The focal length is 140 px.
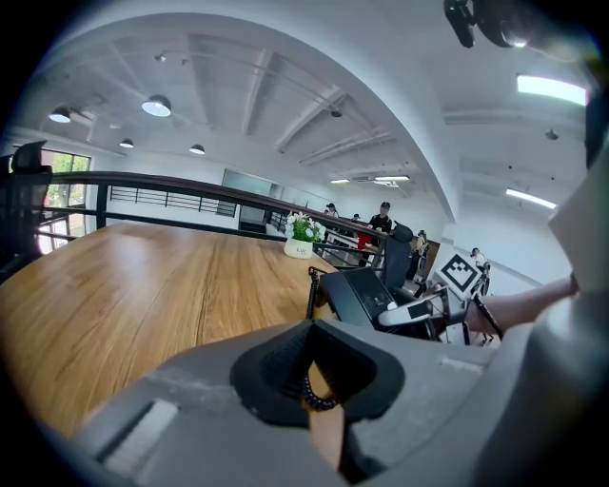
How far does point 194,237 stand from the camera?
0.497m

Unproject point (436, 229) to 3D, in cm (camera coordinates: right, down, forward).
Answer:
(381.8, -51.9, 341.3)

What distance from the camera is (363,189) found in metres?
5.376

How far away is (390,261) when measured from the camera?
115.8 cm

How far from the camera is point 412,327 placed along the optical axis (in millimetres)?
170

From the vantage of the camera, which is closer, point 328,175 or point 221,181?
point 221,181

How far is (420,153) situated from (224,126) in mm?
5736

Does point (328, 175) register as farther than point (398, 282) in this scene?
Yes

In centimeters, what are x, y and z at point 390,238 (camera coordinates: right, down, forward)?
(73.7, -7.9, 117.2)

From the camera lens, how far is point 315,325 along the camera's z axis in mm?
96

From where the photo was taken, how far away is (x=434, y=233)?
344.6 centimetres

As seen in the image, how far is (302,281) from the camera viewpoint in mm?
433

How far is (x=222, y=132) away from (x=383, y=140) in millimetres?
5291

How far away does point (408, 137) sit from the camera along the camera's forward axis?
1133mm

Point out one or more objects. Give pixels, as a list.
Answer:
- black coiled cord (319,399)

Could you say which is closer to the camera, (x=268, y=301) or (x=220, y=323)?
(x=220, y=323)

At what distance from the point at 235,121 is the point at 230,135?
2.661ft

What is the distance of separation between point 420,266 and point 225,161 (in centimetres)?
729.9
